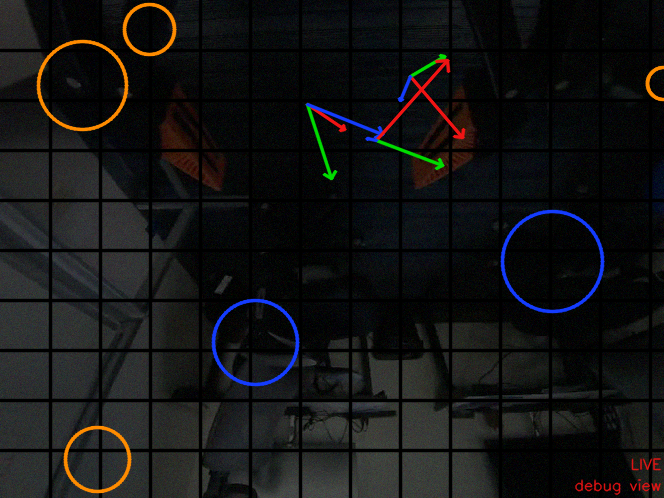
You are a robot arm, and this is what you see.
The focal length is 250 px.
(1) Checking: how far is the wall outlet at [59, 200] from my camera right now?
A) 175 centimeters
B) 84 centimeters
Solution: B) 84 centimeters
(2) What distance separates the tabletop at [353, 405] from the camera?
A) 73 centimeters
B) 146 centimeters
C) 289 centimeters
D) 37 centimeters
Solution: B) 146 centimeters
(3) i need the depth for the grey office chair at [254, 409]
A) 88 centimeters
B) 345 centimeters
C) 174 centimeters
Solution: A) 88 centimeters
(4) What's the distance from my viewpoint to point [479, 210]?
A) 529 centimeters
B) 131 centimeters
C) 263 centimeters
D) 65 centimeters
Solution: B) 131 centimeters
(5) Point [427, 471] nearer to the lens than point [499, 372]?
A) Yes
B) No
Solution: A) Yes
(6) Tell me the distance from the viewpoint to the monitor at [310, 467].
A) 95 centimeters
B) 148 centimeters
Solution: B) 148 centimeters
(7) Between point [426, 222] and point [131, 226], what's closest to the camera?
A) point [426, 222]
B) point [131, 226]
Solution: B) point [131, 226]
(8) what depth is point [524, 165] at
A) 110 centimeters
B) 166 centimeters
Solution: A) 110 centimeters
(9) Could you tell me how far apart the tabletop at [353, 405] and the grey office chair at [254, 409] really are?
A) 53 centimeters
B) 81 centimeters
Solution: B) 81 centimeters
